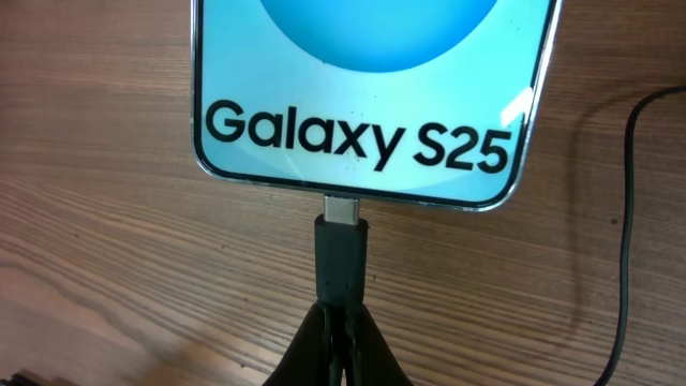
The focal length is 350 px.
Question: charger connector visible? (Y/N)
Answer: Y

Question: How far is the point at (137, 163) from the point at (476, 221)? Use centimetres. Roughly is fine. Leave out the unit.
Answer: 34

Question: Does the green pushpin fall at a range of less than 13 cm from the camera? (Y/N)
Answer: Green pushpin not visible

